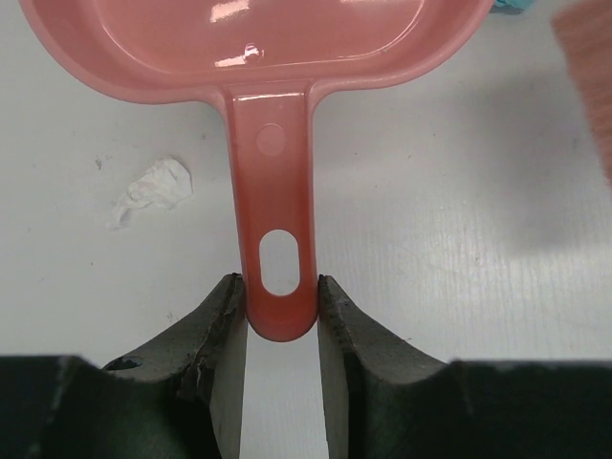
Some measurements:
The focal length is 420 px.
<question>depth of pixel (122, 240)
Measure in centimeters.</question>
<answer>approximately 33.8 cm</answer>
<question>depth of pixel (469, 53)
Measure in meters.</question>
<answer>approximately 0.291 m</answer>
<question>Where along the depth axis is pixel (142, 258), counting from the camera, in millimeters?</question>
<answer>approximately 334 mm</answer>
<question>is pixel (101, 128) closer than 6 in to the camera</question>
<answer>no</answer>
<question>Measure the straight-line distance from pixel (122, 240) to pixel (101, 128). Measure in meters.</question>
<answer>approximately 0.098 m</answer>
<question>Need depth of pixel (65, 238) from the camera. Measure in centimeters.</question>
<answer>approximately 35.0 cm</answer>
